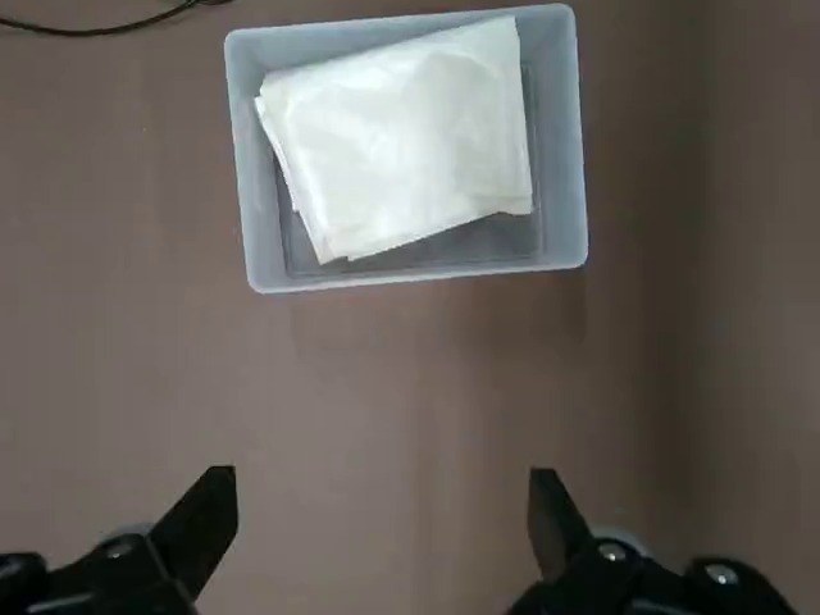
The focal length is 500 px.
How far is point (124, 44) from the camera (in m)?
0.546
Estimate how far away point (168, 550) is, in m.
0.107
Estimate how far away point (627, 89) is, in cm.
55.5
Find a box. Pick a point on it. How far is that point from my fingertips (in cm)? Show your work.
Where the fingertips would meet: pixel (385, 475), depth ≈ 15.6 cm
Box: pixel (547, 240), depth ≈ 56.5 cm
Ahead = object depth - fingertip depth = 56.5 - 15.6 = 40.9 cm
Right of the fingertips ≈ 16.2 cm
Down from the fingertips ≈ -13.5 cm
Total distance = √(ahead² + right² + down²) = √(40.9² + 16.2² + (-13.5)²) = 46.0 cm
